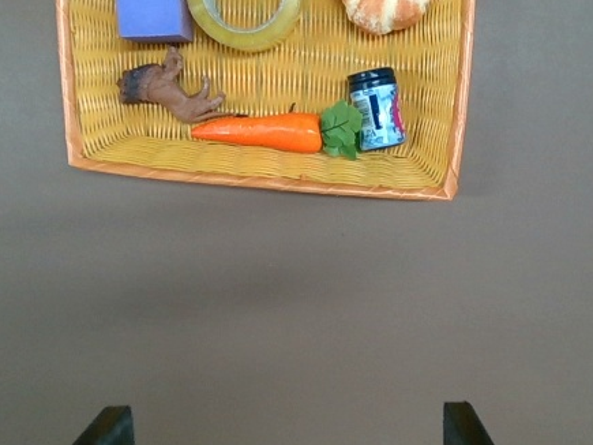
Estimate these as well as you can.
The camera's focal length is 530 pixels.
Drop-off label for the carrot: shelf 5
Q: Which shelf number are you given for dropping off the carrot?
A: The carrot should go to shelf 5.
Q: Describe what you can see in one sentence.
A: A yellow wicker basket with an orange rim sits on a plain grey surface, holding a carrot, a brown animal figurine, a small dark-lidded container, a roll of tape, a purple-blue block and a bread-like item.
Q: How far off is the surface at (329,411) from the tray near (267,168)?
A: About 312 mm
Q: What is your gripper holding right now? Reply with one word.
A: Nothing
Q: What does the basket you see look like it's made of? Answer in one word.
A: Wicker
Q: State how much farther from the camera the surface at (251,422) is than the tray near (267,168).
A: About 109 mm
